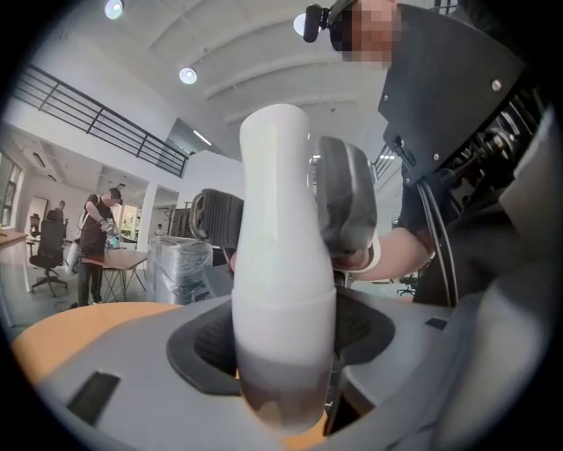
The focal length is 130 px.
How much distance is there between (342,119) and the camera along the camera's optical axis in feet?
15.599

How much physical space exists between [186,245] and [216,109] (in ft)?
22.544

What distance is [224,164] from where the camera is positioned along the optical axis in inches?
140.45

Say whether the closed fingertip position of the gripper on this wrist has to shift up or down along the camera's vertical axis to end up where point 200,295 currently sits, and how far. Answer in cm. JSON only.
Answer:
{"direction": "down", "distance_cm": 59.7}

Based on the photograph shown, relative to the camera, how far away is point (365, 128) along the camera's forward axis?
4783 millimetres

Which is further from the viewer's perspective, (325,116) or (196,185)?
(325,116)

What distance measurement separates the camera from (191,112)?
3.902 meters

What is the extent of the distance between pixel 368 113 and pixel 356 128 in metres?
0.951

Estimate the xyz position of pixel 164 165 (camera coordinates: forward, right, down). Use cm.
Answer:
(360.2, -415.6, -200.9)

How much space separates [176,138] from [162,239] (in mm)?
6775

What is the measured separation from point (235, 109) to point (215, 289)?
7.066 metres

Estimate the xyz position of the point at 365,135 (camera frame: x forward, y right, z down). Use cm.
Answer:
(515.3, 410.4, -421.0)

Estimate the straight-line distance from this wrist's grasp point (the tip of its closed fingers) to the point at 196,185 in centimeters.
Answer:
469.2

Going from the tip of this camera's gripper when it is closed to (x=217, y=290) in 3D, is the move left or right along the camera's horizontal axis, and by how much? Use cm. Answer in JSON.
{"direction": "left", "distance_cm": 50.4}

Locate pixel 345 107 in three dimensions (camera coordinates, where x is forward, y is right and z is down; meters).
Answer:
(4.173, 2.649, -4.705)

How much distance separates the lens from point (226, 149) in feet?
20.217

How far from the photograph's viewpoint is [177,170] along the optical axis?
160.00 inches

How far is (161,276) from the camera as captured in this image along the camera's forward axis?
1086 mm

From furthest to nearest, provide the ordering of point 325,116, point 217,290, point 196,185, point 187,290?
point 325,116 > point 196,185 > point 187,290 > point 217,290

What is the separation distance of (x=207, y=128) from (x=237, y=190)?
14.404 feet

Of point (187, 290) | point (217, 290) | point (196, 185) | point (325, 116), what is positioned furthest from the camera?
point (325, 116)

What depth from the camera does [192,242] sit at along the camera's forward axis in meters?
1.342

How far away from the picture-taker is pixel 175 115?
11.259ft

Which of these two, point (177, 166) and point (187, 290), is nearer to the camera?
point (187, 290)

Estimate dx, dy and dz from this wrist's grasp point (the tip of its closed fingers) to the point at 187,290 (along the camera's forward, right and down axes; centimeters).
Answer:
(104.9, -100.6, 68.2)

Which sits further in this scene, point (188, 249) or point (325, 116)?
point (325, 116)

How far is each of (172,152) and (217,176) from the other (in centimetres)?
260.3
